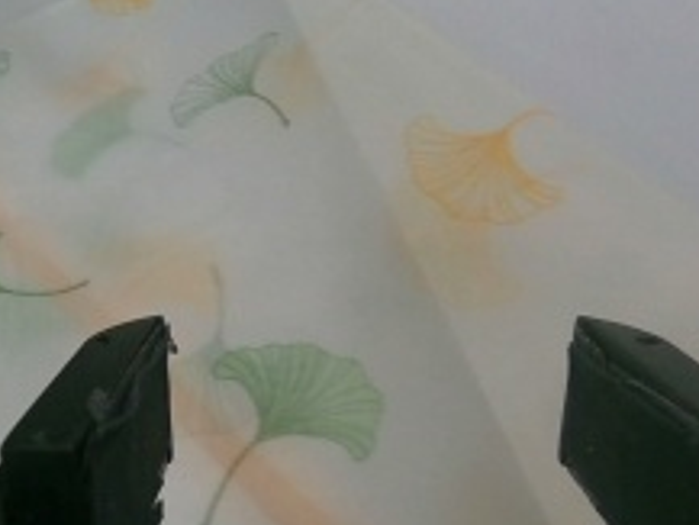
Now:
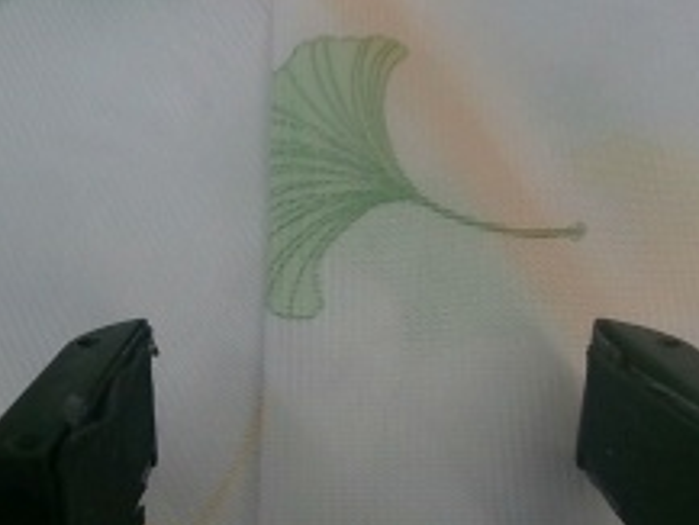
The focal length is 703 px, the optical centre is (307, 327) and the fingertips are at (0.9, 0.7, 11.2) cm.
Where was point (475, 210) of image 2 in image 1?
[34, 288]
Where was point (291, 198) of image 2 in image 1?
out of view
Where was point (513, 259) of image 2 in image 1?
[54, 303]
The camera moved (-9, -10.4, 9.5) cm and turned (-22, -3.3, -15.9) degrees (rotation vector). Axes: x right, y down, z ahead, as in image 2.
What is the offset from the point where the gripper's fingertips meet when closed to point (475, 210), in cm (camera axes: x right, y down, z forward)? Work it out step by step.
Same point in image 1: (34, 288)
Lens distortion: small
With the camera's turn undone = (34, 288) rotated by (22, 3.3, 15.9) degrees = (112, -76)
Parallax in x = 112 − 475 = -363 px
Pixels from centre = 112 − 307 = -195 px
Depth = (focal length × move right − pixels from centre × move ahead) / parallax = (703 × (-9) − (-195) × 9.5) / (-363) = (-6327 − (-1852.5)) / (-363) = -4474.5 / (-363) = 12.3 cm
Right of the camera = (x − centre x) × depth / focal length = (475 − 307) × 12.3 / 703 = 2.9 cm
Down from the camera = (y − centre y) × depth / focal length = (210 − 327) × 12.3 / 703 = -2.0 cm
Offset = (right, down, depth) − fingertips = (2.9, -2.0, 12.3) − (0.9, 0.7, 11.2) = (2.0, -2.7, 1.1) cm
Would closing now pinch that exact spot? no
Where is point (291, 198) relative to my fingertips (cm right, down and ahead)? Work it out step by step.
Same point in image 1: out of view, so can't triangulate
Depth ≈ 12.6 cm
Right of the camera = (x − centre x) × depth / focal length = (291 − 307) × 12.6 / 703 = -0.3 cm
Down from the camera = (y − centre y) × depth / focal length = (198 − 327) × 12.6 / 703 = -2.3 cm
Offset = (right, down, depth) − fingertips = (-0.3, -2.3, 12.6) − (0.9, 0.7, 11.2) = (-1.2, -3.0, 1.4) cm
Would closing now pinch that exact spot? no
